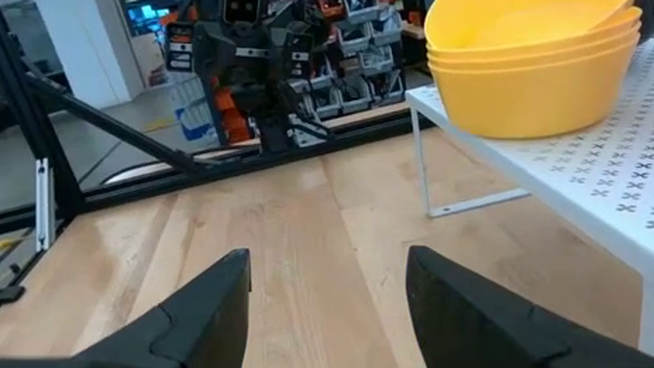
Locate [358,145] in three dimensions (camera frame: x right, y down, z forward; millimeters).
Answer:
(49, -62, 758)

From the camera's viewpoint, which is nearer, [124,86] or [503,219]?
[503,219]

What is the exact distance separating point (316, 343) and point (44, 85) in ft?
1.926

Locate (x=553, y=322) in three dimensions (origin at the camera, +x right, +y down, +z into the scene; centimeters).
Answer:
(3.4, 2.1, 7.2)

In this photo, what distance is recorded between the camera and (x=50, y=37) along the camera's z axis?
170.13 inches

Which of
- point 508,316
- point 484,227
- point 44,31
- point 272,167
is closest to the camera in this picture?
point 508,316

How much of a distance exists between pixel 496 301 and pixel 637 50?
436 mm

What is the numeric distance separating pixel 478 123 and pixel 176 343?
0.277 metres

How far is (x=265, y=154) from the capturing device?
0.753m

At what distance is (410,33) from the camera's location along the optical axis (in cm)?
240.4

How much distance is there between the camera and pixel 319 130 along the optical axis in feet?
2.546

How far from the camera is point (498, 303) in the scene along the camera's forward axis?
0.078m

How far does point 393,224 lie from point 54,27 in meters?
4.981

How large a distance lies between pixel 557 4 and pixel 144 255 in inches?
19.46

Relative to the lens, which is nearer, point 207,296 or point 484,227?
point 207,296

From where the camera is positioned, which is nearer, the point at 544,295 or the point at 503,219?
the point at 544,295

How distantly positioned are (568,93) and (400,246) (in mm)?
233

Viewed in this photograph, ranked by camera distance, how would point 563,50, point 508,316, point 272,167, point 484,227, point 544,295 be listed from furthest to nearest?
1. point 272,167
2. point 484,227
3. point 544,295
4. point 563,50
5. point 508,316

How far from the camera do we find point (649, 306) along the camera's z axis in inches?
7.30

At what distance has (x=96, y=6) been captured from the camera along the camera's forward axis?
14.300 feet

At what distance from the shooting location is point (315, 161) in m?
0.740

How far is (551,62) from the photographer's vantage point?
260mm

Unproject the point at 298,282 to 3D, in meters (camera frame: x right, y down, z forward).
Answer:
(-0.029, 0.095, 0.441)
